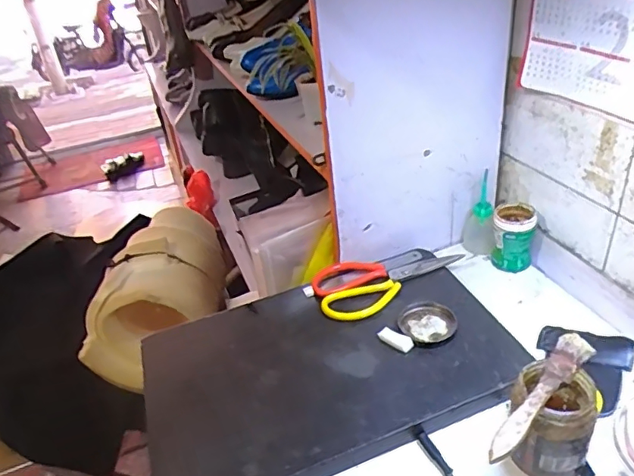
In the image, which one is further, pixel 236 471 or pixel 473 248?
pixel 473 248

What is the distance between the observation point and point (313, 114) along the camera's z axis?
892 millimetres

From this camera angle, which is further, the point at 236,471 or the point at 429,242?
the point at 429,242

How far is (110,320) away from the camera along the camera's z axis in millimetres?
888

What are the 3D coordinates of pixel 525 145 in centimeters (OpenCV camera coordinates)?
(28.6, -12.7, 72.1)

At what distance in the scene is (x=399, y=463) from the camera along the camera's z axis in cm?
50.8

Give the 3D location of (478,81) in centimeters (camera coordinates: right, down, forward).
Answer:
(21.1, -20.5, 68.6)

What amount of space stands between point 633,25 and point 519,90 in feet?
0.615

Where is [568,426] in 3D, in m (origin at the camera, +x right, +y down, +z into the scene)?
(0.205, 0.153, 0.426)

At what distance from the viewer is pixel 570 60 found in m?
0.590

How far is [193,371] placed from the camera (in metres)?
0.624

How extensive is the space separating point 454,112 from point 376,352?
33.5 centimetres

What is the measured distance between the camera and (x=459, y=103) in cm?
69.6

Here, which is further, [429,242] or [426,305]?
[429,242]

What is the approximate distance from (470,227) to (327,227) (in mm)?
219

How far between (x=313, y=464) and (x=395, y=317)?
0.213m

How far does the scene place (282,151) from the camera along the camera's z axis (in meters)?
1.308

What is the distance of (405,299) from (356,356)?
0.367 feet

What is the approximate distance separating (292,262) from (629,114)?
0.462 m

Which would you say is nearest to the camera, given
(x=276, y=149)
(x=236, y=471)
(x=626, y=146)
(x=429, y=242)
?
(x=236, y=471)

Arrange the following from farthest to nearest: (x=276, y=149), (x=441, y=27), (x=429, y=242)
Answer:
(x=276, y=149)
(x=429, y=242)
(x=441, y=27)

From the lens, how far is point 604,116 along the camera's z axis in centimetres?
57.3

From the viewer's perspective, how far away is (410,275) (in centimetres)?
71.2
